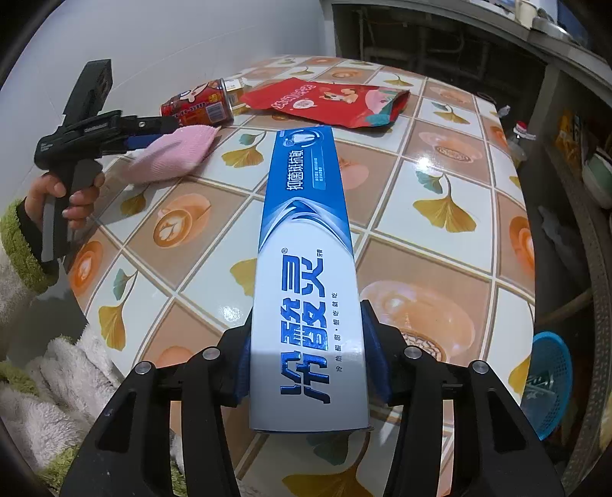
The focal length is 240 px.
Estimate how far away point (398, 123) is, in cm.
24.5
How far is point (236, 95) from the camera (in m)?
0.29
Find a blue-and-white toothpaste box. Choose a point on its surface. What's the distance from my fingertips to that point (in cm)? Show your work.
Where the fingertips would meet: pixel (314, 318), depth ≈ 12.9 cm
Blue-and-white toothpaste box: pixel (309, 384), depth ≈ 8.1 cm
Forward = object depth - fingertip depth = 8.1 - 12.9 = -4.8 cm
Right of the fingertips ≈ -0.2 cm
Down from the fingertips ≈ 1.4 cm
Distance = √(forward² + right² + down²) = √((-4.8)² + (-0.2)² + 1.4²) = 5.0 cm
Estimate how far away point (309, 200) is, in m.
0.13
